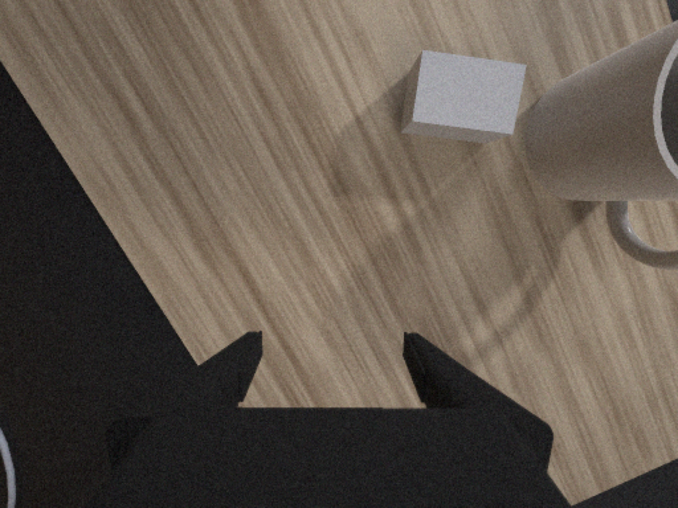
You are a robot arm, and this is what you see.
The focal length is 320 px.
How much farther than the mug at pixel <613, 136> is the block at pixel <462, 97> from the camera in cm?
around 2.7cm
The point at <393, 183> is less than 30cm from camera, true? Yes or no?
yes
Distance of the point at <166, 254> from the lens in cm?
around 20.5cm
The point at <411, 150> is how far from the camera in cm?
around 19.9cm
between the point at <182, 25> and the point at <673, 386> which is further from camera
the point at <673, 386>
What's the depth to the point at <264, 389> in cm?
around 22.3cm
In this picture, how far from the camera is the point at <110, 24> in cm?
around 18.2cm
